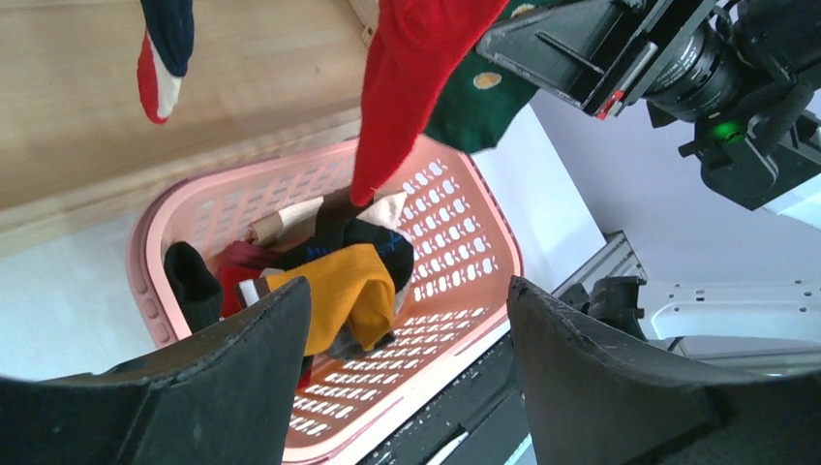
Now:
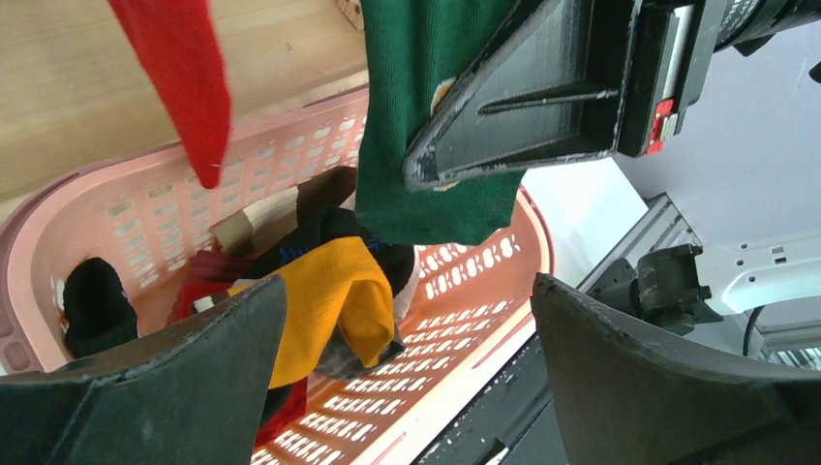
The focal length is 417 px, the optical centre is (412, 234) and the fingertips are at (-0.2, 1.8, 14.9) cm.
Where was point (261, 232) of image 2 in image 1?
[289, 230]
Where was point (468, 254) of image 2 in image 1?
[454, 267]
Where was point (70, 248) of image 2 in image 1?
[172, 233]
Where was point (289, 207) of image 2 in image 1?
[313, 212]
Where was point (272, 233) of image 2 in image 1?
[297, 232]
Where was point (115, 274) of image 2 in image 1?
[199, 256]
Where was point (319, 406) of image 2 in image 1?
[320, 379]
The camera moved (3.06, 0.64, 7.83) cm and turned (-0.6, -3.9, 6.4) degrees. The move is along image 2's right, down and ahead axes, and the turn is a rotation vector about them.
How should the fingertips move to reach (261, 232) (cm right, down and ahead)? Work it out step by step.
Match in image 1: (289, 230)
Lens distortion: small
With the camera's turn undone = (289, 230) rotated by (0.6, 3.9, -6.4) degrees = (319, 238)
Shift in x = 319 - 261 = 58 px
Pixels from centre = 319 - 412 = -93 px
Depth = (focal length * move right - pixels from centre * move ahead) / shift = (417 * 3.06 - (-93) * 7.83) / 58 = (1276.02 - (-728.19)) / 58 = 2004.21 / 58 = 34.6 cm
Right of the camera = (x - centre x) * depth / focal length = (261 - 412) * 34.6 / 417 = -12.5 cm
Down from the camera = (y - centre y) * depth / focal length = (232 - 234) * 34.6 / 417 = -0.2 cm
Offset = (right, down, depth) - fingertips = (-12.5, -0.2, 34.6) - (-0.2, 1.8, 14.9) = (-12.3, -2.0, 19.7) cm
Is that point where the fingertips would close? no
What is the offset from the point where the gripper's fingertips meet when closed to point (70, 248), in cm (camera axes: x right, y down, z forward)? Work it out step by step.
Match in image 1: (172, 233)
Lens distortion: small
With the camera's turn undone = (172, 233) rotated by (0.6, 3.9, -6.4) degrees = (209, 253)
Shift in x = 209 - 70 = 139 px
Pixels from centre = 209 - 412 = -203 px
Depth = (focal length * move right - pixels from centre * move ahead) / shift = (417 * 3.06 - (-203) * 7.83) / 139 = (1276.02 - (-1589.49)) / 139 = 2865.51 / 139 = 20.6 cm
Right of the camera: about -17.1 cm
Down from the camera: about 0.7 cm
Offset = (right, down, depth) - fingertips = (-17.1, 0.7, 20.6) - (-0.2, 1.8, 14.9) = (-16.9, -1.1, 5.7) cm
Is that point where the fingertips would close? no
